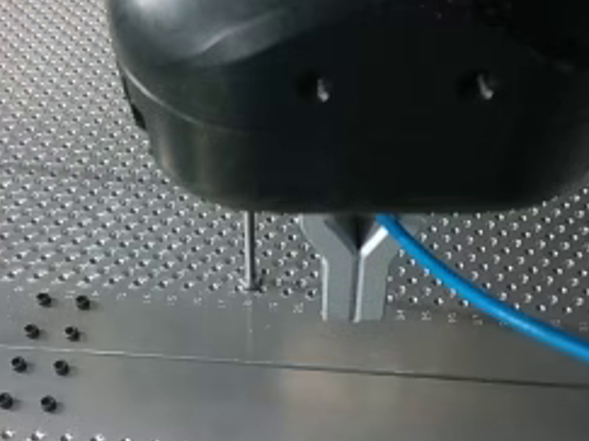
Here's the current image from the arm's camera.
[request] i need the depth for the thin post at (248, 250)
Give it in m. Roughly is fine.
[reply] About 0.57 metres.
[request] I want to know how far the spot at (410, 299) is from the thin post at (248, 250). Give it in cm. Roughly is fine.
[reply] Around 13 centimetres, point to point.
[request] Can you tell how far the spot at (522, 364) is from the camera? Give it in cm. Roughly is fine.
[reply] Estimated at 54 centimetres.
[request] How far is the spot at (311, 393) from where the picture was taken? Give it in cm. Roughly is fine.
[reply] Looks like 52 centimetres.
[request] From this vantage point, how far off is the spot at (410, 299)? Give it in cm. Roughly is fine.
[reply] I'd say 58 centimetres.
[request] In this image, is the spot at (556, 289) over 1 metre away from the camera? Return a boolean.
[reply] False
